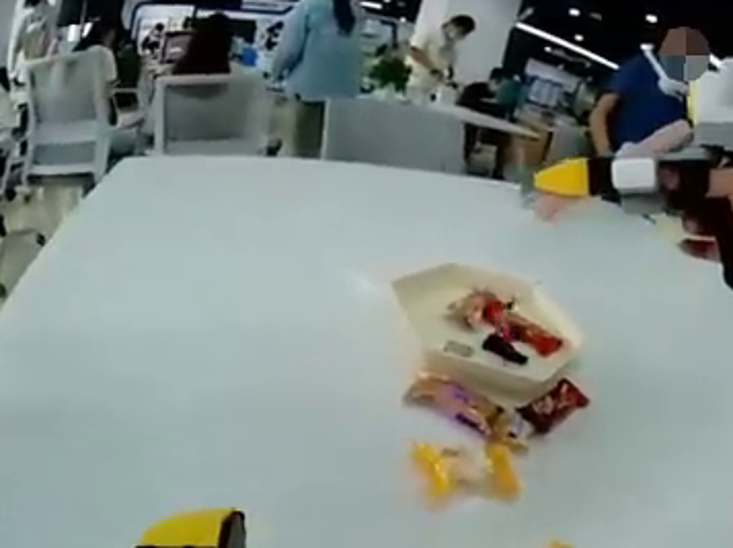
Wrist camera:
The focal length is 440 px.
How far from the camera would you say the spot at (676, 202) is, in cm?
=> It's roughly 23.4 centimeters from the lens.
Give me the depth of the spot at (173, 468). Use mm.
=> It's 261 millimeters away.
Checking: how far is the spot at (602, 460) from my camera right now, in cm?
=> About 30.3 centimeters from the camera.
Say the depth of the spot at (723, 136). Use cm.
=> The spot at (723, 136) sits about 19.9 centimeters away.
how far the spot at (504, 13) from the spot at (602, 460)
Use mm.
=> Approximately 6121 millimeters.
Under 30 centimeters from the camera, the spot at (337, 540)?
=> yes
